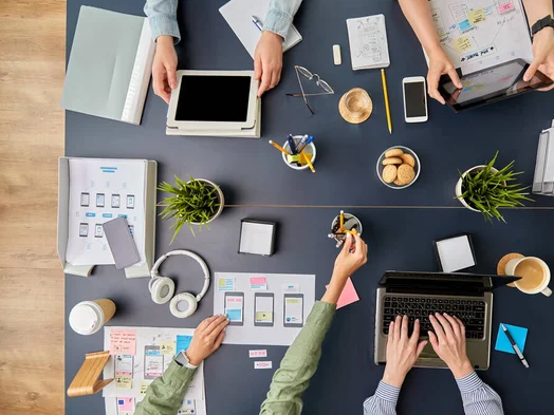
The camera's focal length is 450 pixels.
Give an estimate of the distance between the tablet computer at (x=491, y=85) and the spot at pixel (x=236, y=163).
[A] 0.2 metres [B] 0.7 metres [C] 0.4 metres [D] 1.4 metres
[B] 0.7 metres
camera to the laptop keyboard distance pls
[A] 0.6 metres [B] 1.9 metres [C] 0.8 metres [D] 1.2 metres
[D] 1.2 metres
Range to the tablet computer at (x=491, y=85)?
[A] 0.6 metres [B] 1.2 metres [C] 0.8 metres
[B] 1.2 metres
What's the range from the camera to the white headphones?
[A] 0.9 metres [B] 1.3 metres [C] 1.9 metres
[B] 1.3 metres
